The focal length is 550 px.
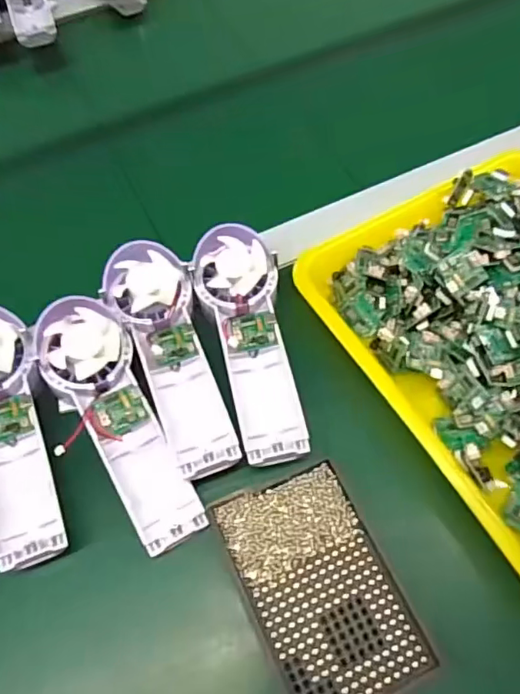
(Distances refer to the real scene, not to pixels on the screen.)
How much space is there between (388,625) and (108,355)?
244mm

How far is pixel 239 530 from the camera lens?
342 millimetres

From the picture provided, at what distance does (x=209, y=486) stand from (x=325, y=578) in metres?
0.092

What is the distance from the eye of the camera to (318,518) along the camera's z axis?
0.345 meters

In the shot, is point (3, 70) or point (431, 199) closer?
point (431, 199)

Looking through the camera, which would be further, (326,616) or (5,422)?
(5,422)

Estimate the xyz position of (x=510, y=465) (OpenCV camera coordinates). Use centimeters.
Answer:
(16.6, 7.8, 36.5)

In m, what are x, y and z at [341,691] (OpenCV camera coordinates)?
(0.045, 0.190, 0.303)

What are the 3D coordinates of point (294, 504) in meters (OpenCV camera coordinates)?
(0.022, 0.100, 0.350)

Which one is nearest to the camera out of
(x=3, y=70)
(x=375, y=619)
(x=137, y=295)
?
(x=375, y=619)

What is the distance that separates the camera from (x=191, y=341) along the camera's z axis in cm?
38.8

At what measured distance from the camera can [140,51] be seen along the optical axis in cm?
69.6

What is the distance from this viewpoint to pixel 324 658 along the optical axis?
1.017ft

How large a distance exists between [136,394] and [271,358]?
0.321 feet

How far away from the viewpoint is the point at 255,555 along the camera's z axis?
0.336 m

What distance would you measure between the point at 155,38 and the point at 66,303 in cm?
49.3

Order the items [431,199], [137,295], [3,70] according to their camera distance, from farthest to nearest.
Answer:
[3,70]
[431,199]
[137,295]

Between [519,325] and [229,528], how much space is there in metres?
0.240

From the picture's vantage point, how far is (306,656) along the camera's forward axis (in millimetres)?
310

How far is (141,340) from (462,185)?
0.288 meters

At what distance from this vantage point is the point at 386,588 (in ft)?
1.073

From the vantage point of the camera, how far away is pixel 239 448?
0.357 meters

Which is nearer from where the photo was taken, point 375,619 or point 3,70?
point 375,619
